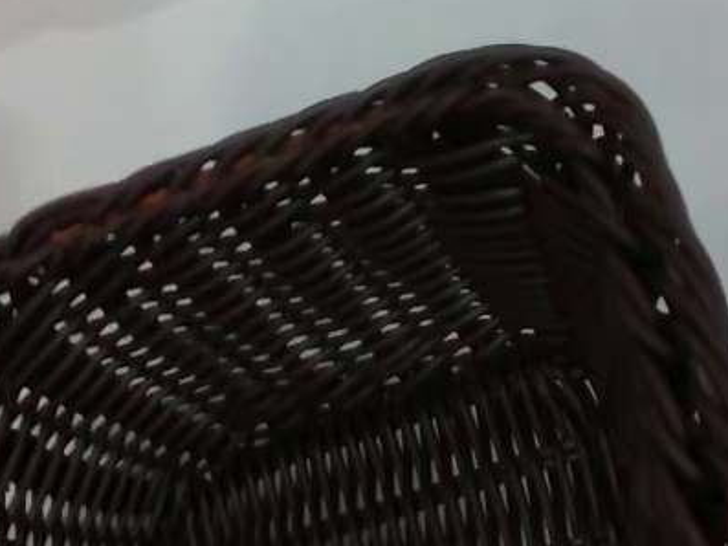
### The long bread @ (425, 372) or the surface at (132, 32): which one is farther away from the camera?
not in the image

### camera to the surface at (206, 427) distance pls
approximately 34.9 centimetres

